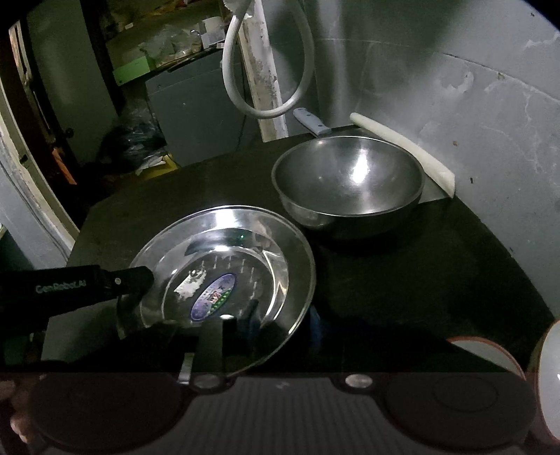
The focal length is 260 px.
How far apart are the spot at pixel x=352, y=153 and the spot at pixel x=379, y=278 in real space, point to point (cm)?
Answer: roughly 12.3 cm
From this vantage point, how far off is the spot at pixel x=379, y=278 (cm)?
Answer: It's 18.6 cm away.
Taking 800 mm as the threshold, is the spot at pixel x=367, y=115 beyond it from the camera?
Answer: no
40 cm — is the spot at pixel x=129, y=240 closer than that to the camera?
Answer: yes
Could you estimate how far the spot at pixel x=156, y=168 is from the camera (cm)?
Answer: About 141.3 cm from the camera.
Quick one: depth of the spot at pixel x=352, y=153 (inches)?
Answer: 9.2 in.
